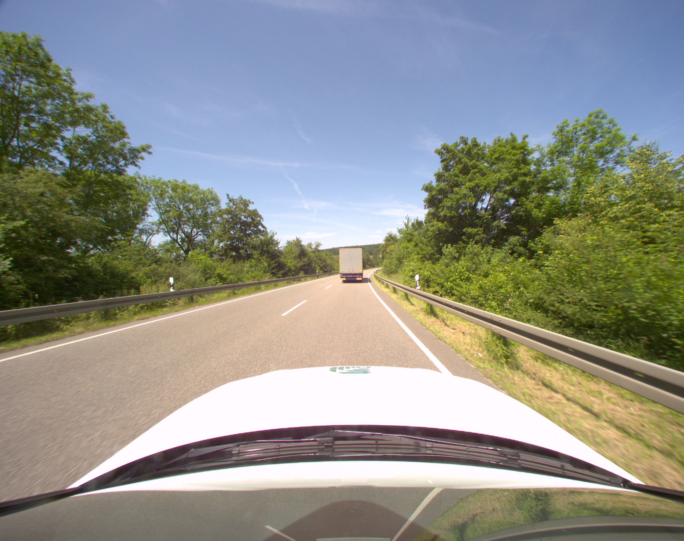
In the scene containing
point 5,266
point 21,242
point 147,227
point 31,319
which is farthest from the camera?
point 147,227

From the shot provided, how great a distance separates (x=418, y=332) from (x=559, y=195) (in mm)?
12282

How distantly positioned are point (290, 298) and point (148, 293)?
20.5 feet

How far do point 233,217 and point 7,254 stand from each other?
27.1 metres

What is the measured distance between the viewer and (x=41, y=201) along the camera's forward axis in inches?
353

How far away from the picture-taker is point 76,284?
10.1m

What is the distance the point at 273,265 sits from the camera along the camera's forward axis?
105 ft

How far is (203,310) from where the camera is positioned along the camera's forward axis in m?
10.1

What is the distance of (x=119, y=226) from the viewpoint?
18.1m

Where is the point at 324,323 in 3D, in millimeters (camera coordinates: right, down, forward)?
(-634, 1531, 7244)

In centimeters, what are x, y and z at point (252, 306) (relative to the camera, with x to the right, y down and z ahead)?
(-403, 159, 1100)

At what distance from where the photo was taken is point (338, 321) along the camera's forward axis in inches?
301

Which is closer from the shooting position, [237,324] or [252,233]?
[237,324]

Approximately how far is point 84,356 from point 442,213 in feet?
55.2

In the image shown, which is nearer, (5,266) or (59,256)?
(5,266)

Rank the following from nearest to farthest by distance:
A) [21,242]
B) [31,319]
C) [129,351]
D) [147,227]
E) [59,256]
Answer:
[129,351], [31,319], [21,242], [59,256], [147,227]

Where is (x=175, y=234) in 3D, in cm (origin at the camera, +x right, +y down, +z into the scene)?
(-2396, -471, 3589)

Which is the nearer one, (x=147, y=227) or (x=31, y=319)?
(x=31, y=319)

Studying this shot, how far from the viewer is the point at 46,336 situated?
6.10 meters

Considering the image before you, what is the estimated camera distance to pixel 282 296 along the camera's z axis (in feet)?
49.3

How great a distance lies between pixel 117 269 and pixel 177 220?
25961 millimetres

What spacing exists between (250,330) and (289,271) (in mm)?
29453

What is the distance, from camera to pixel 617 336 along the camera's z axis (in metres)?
4.68
